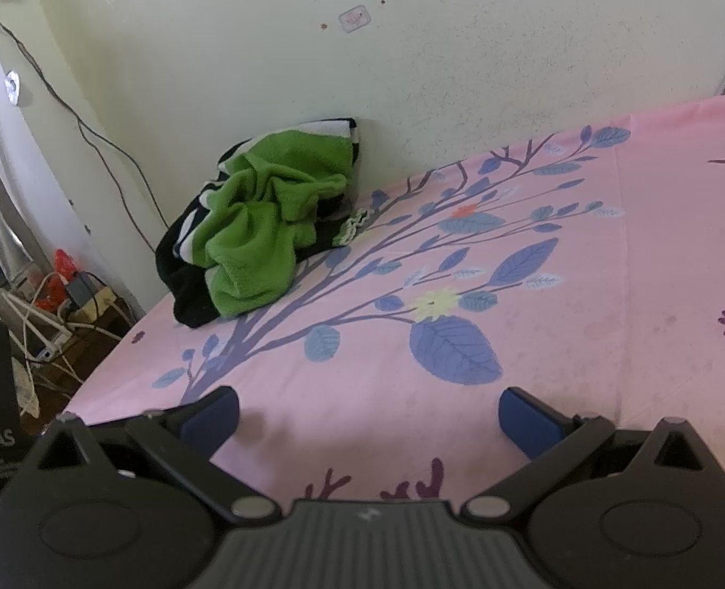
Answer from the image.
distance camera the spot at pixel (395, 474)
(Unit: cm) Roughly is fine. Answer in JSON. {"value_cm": 15}
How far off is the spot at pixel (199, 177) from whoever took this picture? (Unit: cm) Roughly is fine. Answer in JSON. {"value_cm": 60}
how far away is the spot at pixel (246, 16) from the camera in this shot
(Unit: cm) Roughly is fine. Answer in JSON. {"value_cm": 40}
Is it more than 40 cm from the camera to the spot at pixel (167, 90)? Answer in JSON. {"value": true}
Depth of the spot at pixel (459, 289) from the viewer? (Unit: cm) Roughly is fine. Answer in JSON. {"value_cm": 24}
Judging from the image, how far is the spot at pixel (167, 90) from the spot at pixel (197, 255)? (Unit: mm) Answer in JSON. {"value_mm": 360}
